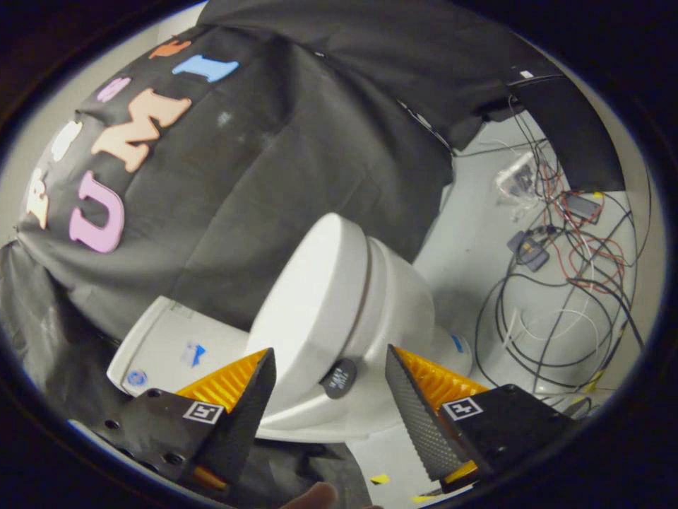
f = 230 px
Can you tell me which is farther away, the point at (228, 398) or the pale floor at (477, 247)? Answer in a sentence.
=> The pale floor at (477, 247) is farther.
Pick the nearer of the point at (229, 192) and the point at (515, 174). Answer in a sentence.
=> The point at (515, 174) is closer to the camera.
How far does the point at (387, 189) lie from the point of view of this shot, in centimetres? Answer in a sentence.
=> I'd say 74.7 centimetres.
